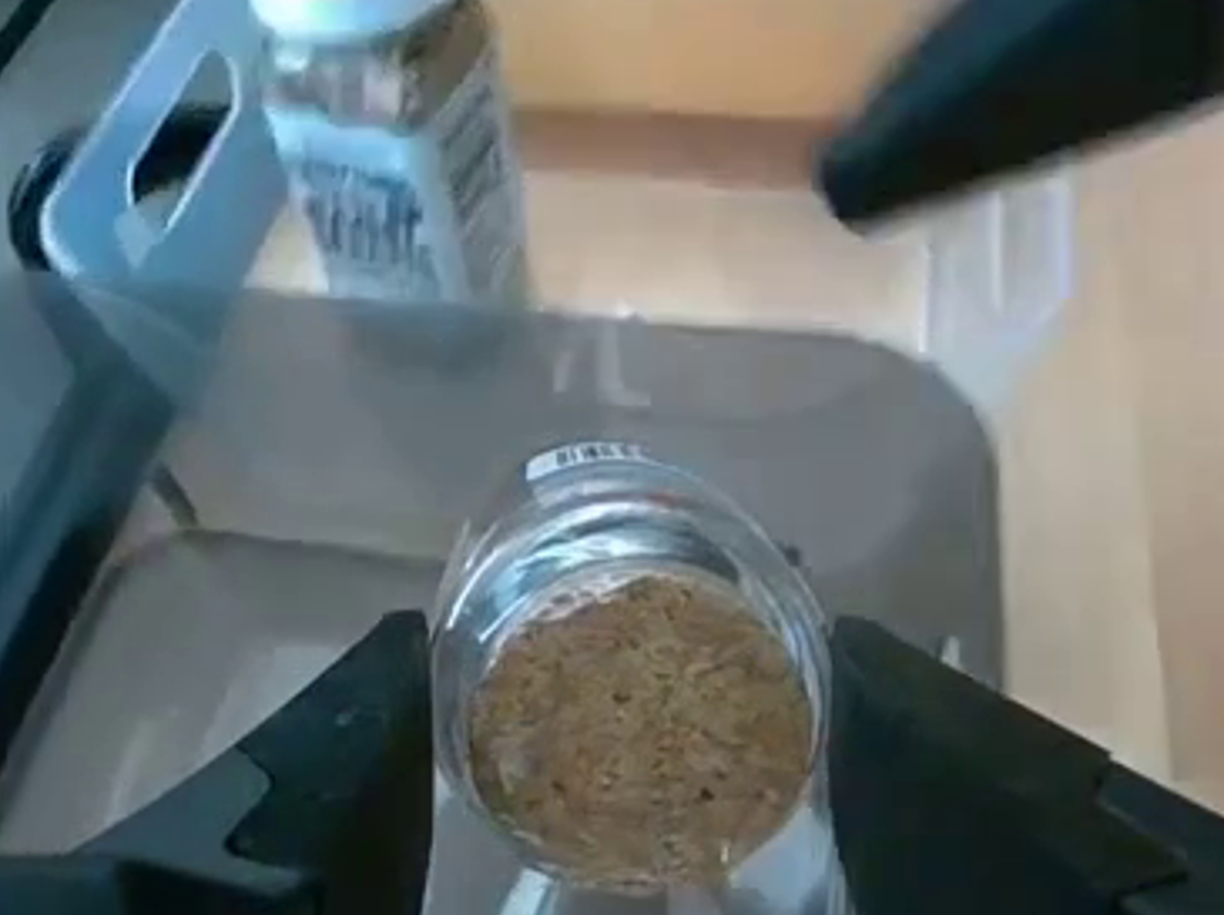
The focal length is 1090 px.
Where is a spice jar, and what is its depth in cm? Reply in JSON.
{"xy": [628, 641], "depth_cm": 9.5}
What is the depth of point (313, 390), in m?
0.23
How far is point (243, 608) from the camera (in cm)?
25.7
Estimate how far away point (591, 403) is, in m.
0.20
